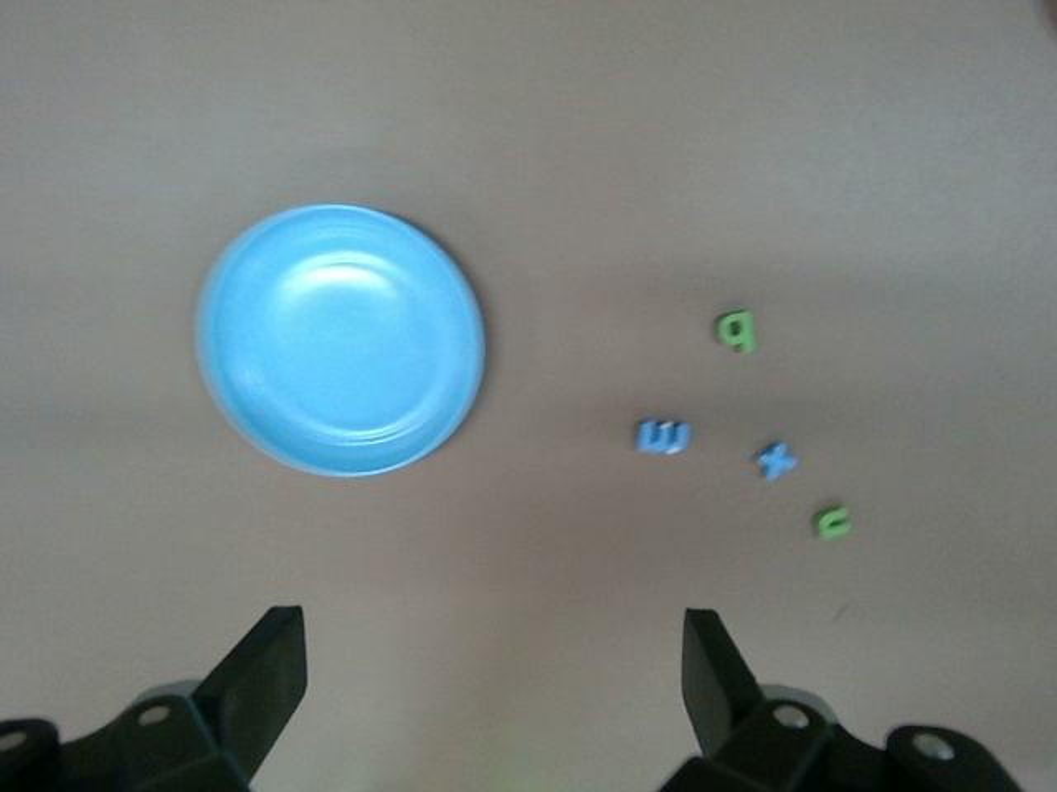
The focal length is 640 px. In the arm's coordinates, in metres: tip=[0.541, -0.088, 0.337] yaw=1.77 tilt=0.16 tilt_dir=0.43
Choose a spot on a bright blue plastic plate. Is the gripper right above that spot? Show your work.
Bright blue plastic plate: pixel (342, 337)
Where the gripper would land: (503, 377)
Error right in the picture ≈ -0.119 m
Error up in the picture ≈ 0.036 m
Picture right, in the arm's axes = (cos(yaw), sin(yaw)) = (cos(1.77), sin(1.77)) = (-0.198, 0.980)
Picture up, in the arm's axes = (-sin(yaw), cos(yaw)) = (-0.980, -0.198)
Move = error right × picture right + error up × picture up = -0.119 × (-0.198, 0.980) + 0.036 × (-0.980, -0.198) = (-0.012, -0.124) m
Goal = tip + move = (0.541, -0.088) + (-0.012, -0.124) = (0.529, -0.212) m
Length of the move = √((-0.012)² + (-0.124)²) = 0.125 m
Lined up (within 0.02 m)? 0.125 ≥ 0.02, so no
